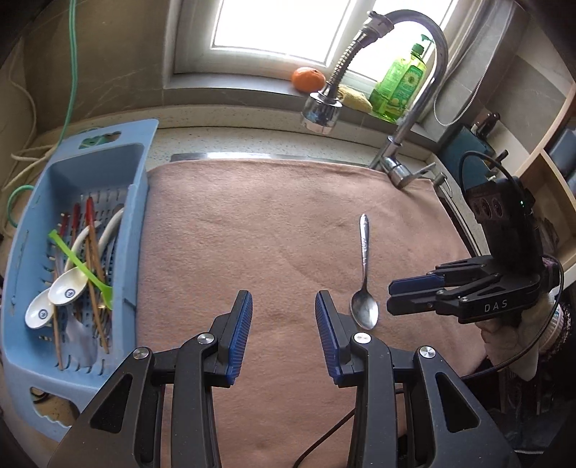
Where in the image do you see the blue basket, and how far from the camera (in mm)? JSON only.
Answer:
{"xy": [139, 216], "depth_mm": 205}

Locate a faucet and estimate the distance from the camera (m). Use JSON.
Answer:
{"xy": [324, 108], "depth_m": 0.246}

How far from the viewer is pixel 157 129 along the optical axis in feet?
1.18

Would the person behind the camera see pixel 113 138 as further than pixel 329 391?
Yes

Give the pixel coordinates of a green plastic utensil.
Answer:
[81, 266]

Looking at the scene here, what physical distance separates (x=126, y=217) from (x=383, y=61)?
76.2cm

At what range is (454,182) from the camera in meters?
0.53

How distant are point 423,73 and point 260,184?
1.712ft

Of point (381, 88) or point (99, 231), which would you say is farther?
point (381, 88)

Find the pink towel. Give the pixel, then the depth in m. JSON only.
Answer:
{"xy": [274, 223], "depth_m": 0.259}

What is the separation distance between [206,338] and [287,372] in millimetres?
132

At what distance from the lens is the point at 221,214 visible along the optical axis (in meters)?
0.25

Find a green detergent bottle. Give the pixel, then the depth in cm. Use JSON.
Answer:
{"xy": [401, 86], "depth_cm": 39.9}

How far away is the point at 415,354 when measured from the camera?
65 mm

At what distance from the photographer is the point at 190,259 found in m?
0.21

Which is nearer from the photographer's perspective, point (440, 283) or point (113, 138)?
point (440, 283)

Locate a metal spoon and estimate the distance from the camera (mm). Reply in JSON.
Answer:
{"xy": [364, 284], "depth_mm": 244}

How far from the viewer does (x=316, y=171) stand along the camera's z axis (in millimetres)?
329

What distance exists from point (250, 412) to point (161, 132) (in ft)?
1.55

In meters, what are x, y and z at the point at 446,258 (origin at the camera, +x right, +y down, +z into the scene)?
(0.286, 0.033, 0.311)

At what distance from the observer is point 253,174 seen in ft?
0.96

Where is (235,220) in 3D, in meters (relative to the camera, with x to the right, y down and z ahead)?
(-0.055, -0.021, 0.247)

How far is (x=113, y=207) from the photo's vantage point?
0.776 ft
